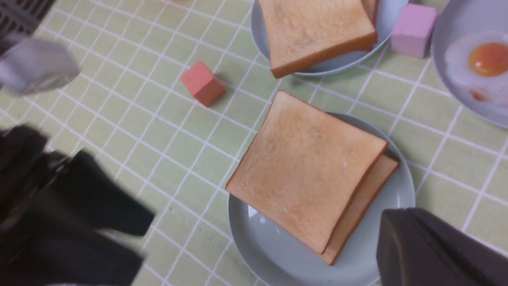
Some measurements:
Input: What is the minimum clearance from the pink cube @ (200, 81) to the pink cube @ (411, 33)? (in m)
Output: 0.199 m
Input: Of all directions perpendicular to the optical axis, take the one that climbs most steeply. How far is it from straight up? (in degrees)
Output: 60 deg
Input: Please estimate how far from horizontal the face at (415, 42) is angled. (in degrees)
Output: 84 deg
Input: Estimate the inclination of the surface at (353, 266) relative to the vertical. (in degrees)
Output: 85 deg
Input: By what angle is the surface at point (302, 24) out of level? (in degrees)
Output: 1 deg
